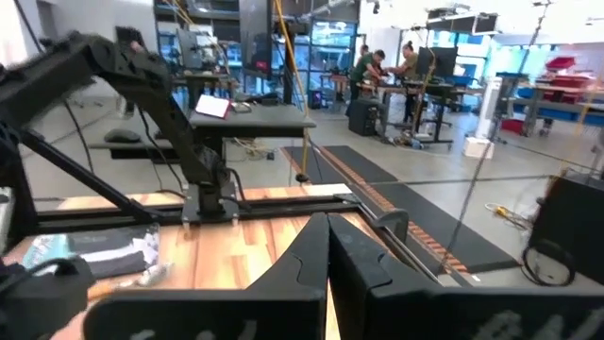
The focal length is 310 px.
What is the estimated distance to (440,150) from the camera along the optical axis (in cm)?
449.0

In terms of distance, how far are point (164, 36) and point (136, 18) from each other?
0.451 m

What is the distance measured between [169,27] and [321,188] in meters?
4.958

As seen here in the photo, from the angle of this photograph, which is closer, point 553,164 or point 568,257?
point 568,257

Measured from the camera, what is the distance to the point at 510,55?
472.3 centimetres

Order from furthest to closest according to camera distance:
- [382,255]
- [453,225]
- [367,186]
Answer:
[367,186], [453,225], [382,255]

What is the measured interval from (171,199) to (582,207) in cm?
240.4

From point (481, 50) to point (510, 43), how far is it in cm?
39.0

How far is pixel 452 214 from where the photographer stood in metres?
2.629

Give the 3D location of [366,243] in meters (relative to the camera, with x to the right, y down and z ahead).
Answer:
(0.017, 0.018, 0.079)

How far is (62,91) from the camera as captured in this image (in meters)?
0.324

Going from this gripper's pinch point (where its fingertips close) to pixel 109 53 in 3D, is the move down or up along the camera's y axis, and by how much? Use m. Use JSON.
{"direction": "up", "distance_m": 0.163}

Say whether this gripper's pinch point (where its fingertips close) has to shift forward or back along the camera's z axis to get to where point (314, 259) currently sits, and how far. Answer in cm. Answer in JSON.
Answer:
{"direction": "back", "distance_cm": 3.9}

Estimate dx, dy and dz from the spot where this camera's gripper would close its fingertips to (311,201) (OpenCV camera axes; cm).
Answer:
(2.2, 6.0, 69.9)

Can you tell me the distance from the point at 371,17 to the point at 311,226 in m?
5.700

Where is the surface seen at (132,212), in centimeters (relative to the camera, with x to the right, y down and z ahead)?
(-35.6, 8.6, 64.8)

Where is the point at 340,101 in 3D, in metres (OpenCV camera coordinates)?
(0.760, -1.314, 5.711)

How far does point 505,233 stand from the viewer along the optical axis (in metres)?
2.415

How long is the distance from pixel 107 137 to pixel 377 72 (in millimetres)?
4442

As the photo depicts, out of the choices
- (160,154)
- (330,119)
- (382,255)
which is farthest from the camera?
(330,119)

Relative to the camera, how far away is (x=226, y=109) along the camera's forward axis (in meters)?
1.156

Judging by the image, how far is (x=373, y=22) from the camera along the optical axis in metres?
5.050

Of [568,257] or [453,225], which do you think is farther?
[453,225]

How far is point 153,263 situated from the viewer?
54.7 cm

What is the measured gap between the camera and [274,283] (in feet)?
0.196

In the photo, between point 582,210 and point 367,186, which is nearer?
point 582,210

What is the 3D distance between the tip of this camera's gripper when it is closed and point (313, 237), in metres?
0.027
